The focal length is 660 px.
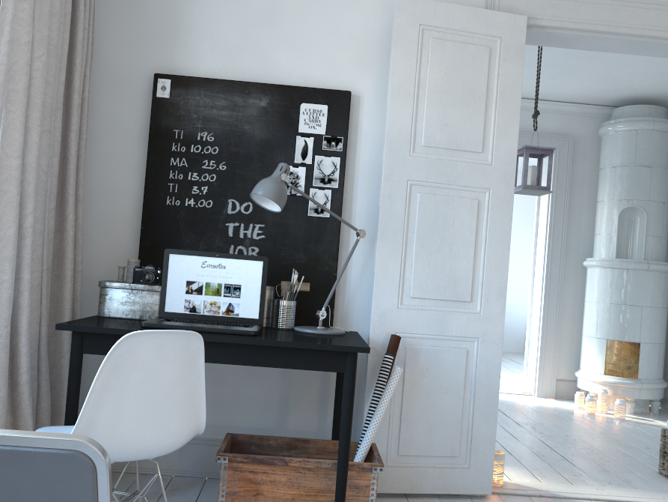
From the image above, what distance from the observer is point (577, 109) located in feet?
20.8

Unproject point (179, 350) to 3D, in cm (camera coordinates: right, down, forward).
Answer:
(-46, 30, 197)

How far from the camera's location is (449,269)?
315 centimetres

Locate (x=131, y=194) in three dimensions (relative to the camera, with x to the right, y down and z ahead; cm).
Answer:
(-98, -27, 322)

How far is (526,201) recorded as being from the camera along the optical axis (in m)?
10.4

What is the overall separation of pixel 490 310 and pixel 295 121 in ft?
4.29

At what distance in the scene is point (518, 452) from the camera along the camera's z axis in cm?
411

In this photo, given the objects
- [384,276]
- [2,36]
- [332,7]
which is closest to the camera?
[2,36]

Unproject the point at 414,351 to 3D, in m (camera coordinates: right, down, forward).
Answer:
(0.38, 0.47, 3.11)

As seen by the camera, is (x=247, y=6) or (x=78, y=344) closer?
(x=78, y=344)

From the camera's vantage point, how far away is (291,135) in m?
3.21

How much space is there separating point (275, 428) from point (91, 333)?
1111 mm

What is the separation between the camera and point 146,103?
10.6ft

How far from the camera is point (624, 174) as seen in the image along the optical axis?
19.4 feet

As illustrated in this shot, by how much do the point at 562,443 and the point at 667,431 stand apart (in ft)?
2.48

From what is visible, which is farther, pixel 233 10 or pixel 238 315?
pixel 233 10

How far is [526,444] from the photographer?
435cm

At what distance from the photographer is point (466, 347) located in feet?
10.4

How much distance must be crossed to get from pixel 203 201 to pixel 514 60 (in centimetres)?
165

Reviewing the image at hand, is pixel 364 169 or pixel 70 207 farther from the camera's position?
pixel 364 169

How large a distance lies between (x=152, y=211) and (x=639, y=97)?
15.6 feet

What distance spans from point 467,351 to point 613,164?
3632 mm

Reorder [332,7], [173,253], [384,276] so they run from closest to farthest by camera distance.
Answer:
1. [173,253]
2. [384,276]
3. [332,7]
